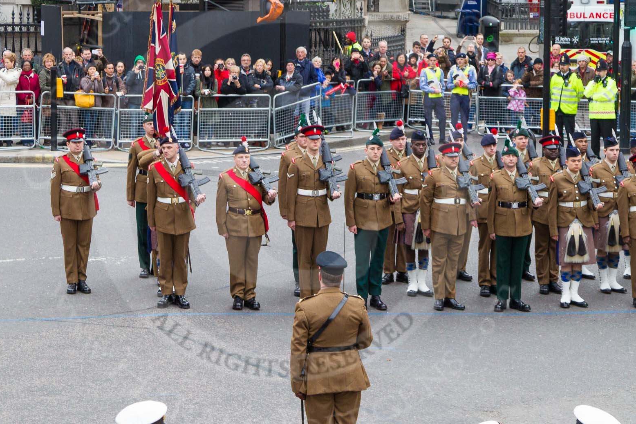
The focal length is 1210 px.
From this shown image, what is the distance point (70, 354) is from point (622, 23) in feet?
69.3

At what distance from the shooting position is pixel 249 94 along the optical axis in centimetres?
2024

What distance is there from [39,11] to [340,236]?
14.7m

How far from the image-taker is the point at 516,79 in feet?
73.9

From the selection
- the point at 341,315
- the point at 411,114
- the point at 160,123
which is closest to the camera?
the point at 341,315

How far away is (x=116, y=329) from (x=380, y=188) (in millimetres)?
2983

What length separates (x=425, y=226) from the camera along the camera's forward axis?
12377 millimetres

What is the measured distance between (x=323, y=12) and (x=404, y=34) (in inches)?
229

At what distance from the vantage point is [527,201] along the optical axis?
40.1ft

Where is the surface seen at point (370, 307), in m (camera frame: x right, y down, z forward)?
(0.53, 0.96, 12.20)

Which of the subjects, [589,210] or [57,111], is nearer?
[589,210]

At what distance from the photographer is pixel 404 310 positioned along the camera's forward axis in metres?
12.1

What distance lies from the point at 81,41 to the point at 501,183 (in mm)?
13475

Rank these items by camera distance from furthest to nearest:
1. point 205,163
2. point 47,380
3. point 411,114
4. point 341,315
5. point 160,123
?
point 411,114 → point 205,163 → point 160,123 → point 47,380 → point 341,315

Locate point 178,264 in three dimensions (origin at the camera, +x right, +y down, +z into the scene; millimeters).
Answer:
(-1378, 522, 11988)

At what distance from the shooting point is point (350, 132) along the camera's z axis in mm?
21921

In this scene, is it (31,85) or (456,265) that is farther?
(31,85)

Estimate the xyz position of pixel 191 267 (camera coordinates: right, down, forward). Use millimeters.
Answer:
(-1357, 590, 12951)

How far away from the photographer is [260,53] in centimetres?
2345

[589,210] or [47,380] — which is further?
[589,210]

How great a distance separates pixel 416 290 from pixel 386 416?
145 inches

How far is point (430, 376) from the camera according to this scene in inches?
397

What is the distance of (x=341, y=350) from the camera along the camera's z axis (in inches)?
307
